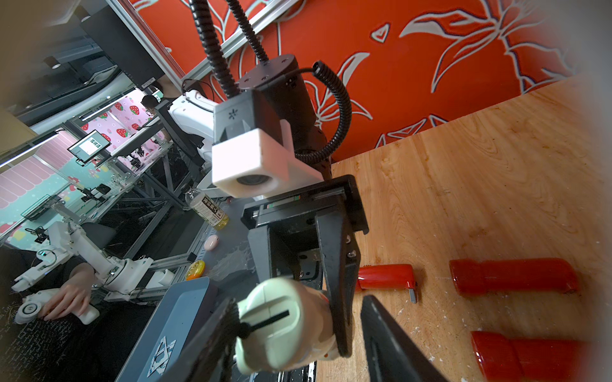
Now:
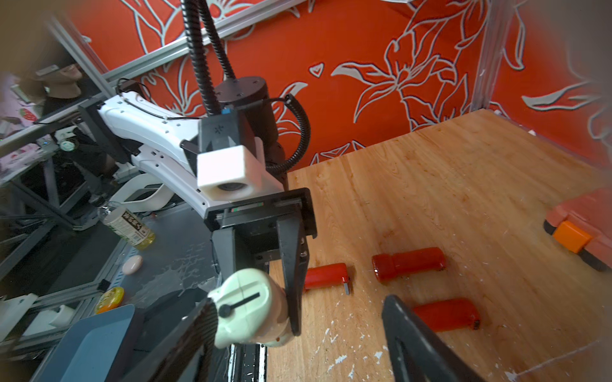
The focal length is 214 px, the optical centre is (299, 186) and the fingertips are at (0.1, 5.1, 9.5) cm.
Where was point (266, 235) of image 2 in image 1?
[307, 233]
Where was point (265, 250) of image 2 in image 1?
[309, 249]
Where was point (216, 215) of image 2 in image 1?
[253, 213]
